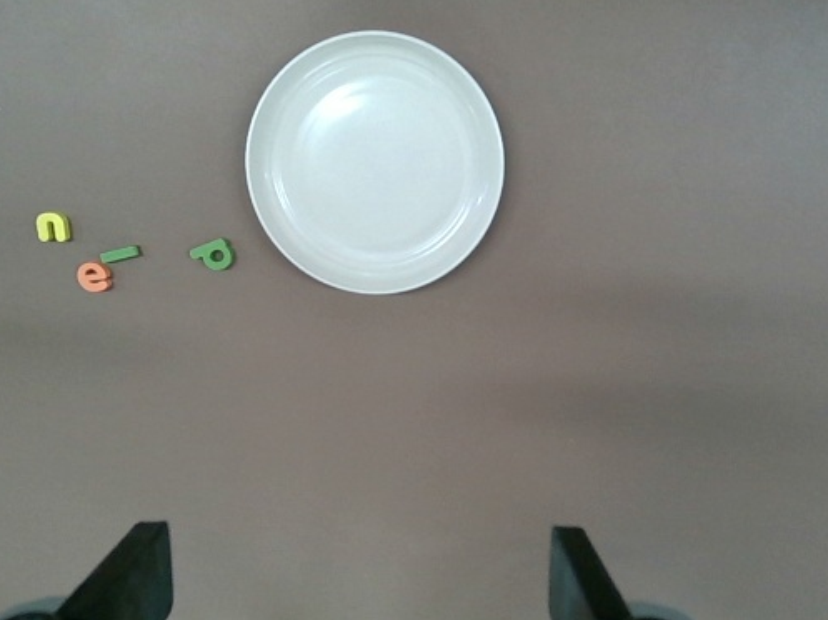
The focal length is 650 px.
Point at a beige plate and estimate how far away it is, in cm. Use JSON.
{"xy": [374, 162], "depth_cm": 51.4}
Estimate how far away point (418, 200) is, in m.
0.521
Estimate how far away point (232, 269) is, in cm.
54.4
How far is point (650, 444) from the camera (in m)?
0.577
